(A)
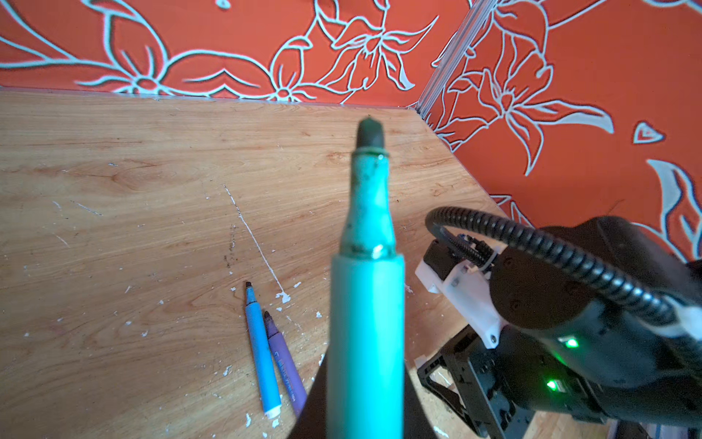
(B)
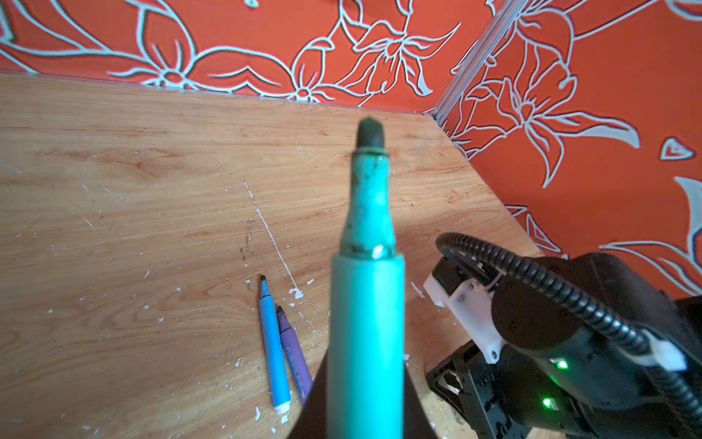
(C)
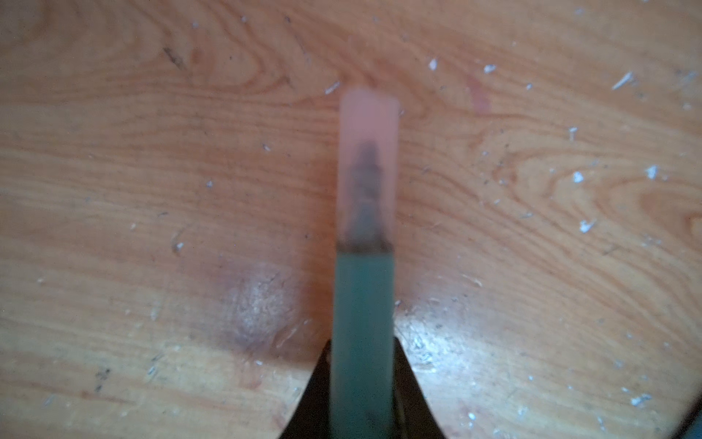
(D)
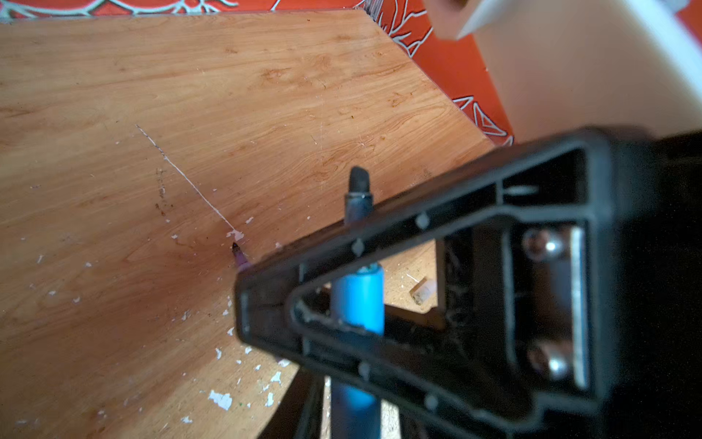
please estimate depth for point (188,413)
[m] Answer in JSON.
{"estimate_m": 0.196}
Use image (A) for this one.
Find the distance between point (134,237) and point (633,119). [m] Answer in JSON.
{"estimate_m": 0.811}
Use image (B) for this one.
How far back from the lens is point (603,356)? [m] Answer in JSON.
{"estimate_m": 0.119}
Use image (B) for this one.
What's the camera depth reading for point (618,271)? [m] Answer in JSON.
{"estimate_m": 0.123}
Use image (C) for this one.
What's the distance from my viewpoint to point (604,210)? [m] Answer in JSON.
{"estimate_m": 0.091}
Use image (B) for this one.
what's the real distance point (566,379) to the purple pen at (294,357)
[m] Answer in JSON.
{"estimate_m": 0.212}
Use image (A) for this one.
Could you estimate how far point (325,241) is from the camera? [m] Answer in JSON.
{"estimate_m": 0.358}
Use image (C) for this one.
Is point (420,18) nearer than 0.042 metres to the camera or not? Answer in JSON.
{"estimate": false}
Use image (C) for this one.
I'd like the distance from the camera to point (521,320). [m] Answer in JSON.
{"estimate_m": 0.098}
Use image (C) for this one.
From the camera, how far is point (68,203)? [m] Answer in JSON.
{"estimate_m": 0.084}
